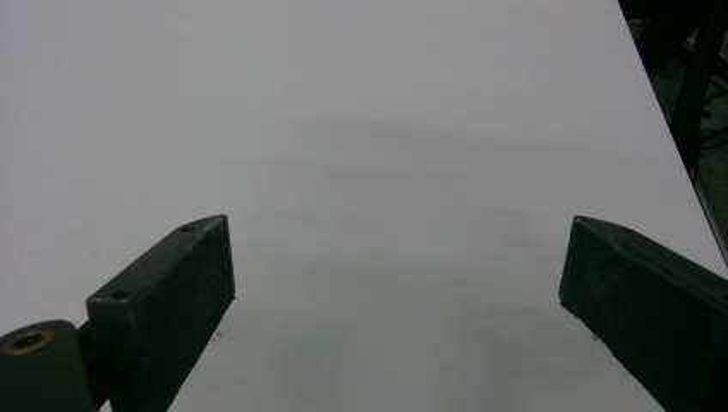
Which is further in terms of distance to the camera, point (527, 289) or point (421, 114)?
point (421, 114)

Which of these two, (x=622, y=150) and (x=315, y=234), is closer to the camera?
(x=315, y=234)

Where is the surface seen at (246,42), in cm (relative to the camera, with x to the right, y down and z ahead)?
(-6.0, -8.4, 19.1)

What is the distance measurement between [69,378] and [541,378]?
0.111 metres

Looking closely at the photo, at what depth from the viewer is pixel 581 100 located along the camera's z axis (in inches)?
6.65

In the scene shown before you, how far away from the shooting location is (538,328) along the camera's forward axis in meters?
0.115

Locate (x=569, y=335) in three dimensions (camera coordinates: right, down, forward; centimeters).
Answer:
(6.3, 4.0, 11.4)

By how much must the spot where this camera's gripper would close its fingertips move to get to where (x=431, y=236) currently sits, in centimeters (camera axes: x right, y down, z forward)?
(1.5, 0.4, 1.9)

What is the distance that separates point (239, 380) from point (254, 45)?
157 mm

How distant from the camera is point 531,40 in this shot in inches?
7.59

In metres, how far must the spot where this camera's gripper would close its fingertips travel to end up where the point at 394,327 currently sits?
0.031

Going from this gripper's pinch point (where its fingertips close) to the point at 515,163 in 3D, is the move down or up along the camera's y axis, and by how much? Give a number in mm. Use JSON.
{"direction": "up", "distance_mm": 23}

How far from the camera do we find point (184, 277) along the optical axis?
2.67 inches

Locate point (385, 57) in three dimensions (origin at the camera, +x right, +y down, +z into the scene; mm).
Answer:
(11, -73, 185)

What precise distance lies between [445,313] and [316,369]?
0.043 meters

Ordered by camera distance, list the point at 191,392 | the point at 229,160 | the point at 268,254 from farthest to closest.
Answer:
the point at 229,160 → the point at 268,254 → the point at 191,392

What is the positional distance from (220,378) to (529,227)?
0.113m

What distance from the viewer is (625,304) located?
72 mm

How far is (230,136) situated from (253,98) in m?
0.024

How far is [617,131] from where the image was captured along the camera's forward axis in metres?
0.159

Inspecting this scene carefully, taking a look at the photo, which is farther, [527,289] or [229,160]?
[229,160]

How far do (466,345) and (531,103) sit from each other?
4.46 inches

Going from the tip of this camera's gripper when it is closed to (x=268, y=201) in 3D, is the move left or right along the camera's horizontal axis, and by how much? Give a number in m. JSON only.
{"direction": "left", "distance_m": 0.044}

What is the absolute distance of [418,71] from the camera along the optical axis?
17.9 cm

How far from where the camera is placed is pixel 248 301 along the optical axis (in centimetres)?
11.9

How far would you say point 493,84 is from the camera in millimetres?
174

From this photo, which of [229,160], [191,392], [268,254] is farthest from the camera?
[229,160]
